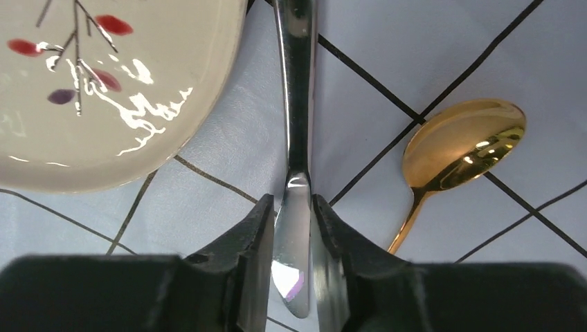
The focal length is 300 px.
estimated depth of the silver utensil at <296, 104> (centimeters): 12.6
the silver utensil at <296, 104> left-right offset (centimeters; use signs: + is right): +0.2
